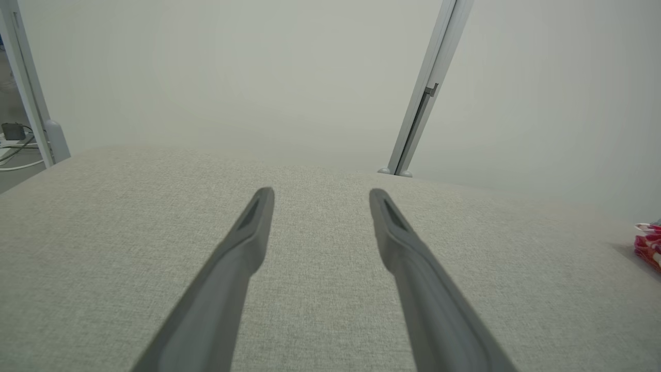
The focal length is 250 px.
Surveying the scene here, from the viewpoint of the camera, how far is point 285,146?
727 mm

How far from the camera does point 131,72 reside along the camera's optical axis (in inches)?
24.35

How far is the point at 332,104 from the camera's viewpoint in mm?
669

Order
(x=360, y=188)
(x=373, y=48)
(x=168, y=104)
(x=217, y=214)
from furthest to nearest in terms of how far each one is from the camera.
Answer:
(x=168, y=104)
(x=373, y=48)
(x=360, y=188)
(x=217, y=214)

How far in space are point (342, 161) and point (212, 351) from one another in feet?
2.31

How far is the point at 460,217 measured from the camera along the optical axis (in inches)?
14.18

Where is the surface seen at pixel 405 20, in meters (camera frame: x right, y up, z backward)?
(0.177, 0.363, -0.575)

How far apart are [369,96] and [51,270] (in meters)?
0.64

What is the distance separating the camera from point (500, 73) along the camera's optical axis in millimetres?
634

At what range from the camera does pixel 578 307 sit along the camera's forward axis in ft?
0.82

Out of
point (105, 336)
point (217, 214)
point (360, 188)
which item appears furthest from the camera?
point (360, 188)

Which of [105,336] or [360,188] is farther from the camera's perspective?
[360,188]

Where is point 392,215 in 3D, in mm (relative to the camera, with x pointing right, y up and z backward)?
(22, -13, -87)

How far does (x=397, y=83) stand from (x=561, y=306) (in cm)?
55.0

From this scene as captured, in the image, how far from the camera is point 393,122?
2.284 feet

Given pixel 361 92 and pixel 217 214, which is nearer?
pixel 217 214

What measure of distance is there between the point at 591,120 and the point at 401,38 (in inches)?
24.25

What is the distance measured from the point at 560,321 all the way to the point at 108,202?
489mm

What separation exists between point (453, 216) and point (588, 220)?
31.2cm

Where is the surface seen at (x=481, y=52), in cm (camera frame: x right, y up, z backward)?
(37.5, 30.9, -61.0)

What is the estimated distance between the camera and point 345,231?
292 mm

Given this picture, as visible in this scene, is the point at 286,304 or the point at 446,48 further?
the point at 446,48

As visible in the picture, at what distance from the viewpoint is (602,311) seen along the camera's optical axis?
25.0cm
